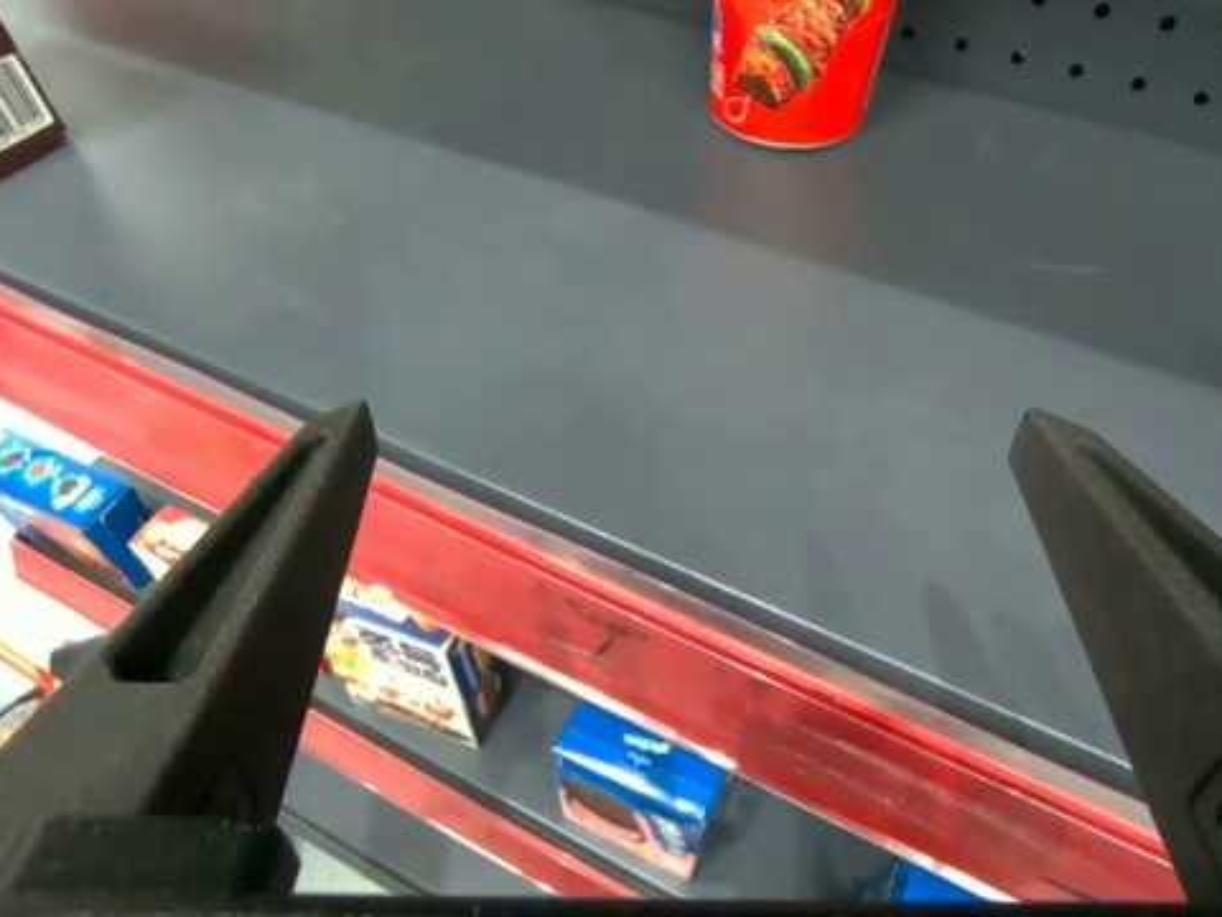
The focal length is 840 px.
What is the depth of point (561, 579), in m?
0.232
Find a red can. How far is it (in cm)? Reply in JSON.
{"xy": [793, 47], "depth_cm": 31.7}
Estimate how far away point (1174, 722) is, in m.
0.085
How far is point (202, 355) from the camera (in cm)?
27.2
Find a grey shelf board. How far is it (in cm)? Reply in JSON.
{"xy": [703, 342], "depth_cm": 28.1}
